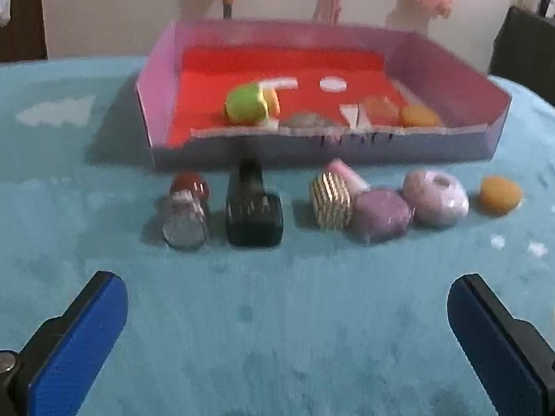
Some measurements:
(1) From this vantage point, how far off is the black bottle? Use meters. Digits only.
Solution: 0.243
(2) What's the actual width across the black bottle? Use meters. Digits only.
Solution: 0.033
